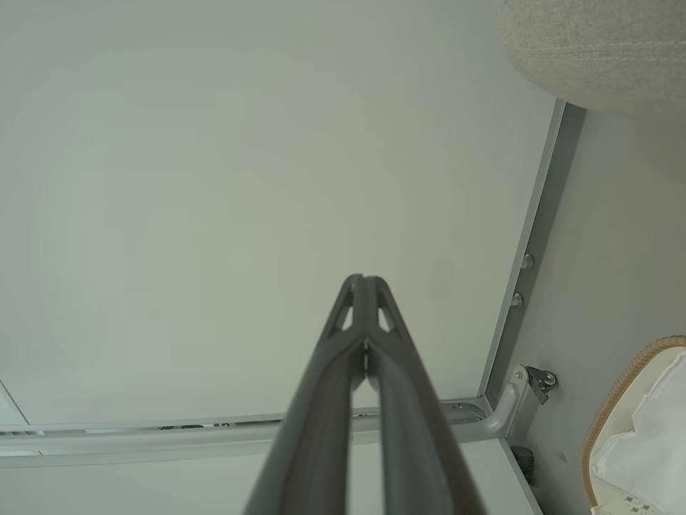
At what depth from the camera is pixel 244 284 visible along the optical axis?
27.72 inches

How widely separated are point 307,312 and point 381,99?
0.441 m

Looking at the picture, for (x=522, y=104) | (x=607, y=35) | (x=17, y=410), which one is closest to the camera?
(x=607, y=35)

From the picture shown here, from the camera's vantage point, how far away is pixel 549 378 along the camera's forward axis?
70.3cm

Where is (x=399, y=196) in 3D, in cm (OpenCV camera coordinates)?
(10.6, -11.3, 64.7)

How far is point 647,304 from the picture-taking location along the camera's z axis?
500mm

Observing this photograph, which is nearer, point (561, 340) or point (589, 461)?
point (589, 461)

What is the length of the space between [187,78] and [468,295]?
0.667m

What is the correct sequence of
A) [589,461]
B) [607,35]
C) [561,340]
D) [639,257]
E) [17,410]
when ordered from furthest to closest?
[17,410]
[561,340]
[639,257]
[589,461]
[607,35]

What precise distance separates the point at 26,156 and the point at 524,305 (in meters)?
1.022

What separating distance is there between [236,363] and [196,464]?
219 millimetres

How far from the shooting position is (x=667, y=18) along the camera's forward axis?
0.145m

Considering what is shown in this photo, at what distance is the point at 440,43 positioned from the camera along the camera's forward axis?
1.747 ft

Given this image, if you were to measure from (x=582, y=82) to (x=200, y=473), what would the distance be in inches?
34.79

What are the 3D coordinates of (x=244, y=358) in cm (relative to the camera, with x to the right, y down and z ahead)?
(-22.1, 22.9, 79.4)

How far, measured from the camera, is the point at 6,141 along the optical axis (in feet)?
1.769

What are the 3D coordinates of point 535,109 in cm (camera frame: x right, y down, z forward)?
(33.2, -25.4, 58.6)

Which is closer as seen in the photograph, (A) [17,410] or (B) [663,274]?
(B) [663,274]

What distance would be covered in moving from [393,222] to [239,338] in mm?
415

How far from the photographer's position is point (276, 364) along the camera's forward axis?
81.1 centimetres

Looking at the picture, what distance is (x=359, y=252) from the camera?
69.6cm

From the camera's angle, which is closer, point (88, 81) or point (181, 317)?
point (88, 81)

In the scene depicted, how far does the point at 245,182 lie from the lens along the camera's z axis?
2.007ft
